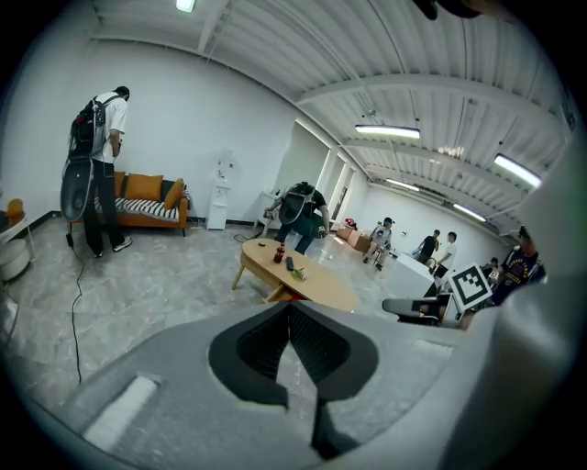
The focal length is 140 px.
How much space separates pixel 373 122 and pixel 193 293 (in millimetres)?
3923

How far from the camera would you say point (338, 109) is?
218.7 centimetres

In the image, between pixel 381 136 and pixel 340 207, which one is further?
pixel 340 207

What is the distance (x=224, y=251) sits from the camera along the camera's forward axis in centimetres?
171.8

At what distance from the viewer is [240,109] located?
1.828 metres

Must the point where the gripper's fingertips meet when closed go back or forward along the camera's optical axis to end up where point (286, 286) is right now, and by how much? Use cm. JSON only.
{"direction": "forward", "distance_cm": 80.4}

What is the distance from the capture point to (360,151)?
12.575 ft

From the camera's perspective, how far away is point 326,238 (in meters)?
4.173

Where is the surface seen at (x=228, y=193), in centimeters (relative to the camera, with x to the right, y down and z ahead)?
(-99.9, -65.8, 211.6)

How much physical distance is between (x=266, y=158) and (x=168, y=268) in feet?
8.074

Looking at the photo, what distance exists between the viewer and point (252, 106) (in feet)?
6.235

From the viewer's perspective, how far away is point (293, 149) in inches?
114.96

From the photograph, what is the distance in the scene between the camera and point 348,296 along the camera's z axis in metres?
0.914

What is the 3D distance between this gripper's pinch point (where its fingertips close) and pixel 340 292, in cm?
97.5

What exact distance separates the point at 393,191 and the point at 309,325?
640.9 centimetres

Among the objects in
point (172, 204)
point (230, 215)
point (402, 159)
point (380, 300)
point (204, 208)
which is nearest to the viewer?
point (172, 204)

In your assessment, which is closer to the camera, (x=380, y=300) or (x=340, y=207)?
(x=380, y=300)

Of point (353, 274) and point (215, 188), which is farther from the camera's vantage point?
point (353, 274)

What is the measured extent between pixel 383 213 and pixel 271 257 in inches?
225.03

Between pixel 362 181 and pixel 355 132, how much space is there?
272.8 cm

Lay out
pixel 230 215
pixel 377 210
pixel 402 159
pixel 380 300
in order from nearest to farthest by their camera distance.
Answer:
1. pixel 380 300
2. pixel 230 215
3. pixel 402 159
4. pixel 377 210

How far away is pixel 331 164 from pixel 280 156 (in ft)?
6.067

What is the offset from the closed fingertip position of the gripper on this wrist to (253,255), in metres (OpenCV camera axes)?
(-0.287, 0.117, 0.927)

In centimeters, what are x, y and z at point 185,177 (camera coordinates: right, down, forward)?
(-166.2, -89.1, 182.3)

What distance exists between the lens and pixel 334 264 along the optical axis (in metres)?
2.497

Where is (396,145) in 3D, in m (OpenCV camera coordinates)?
(2.465, -2.037, 2.424)

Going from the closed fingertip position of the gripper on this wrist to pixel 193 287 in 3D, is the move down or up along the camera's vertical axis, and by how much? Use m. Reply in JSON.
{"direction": "down", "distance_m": 0.421}
